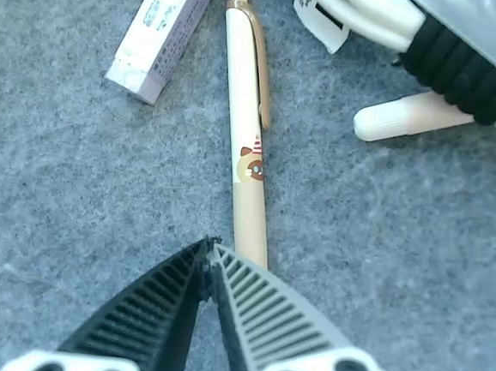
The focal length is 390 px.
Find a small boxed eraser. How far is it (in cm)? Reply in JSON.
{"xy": [162, 34], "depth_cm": 13.9}
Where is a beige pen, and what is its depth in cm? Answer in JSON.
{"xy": [247, 147], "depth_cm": 13.4}
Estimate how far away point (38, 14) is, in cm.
16.8
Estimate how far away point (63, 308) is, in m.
0.148
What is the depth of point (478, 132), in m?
0.125
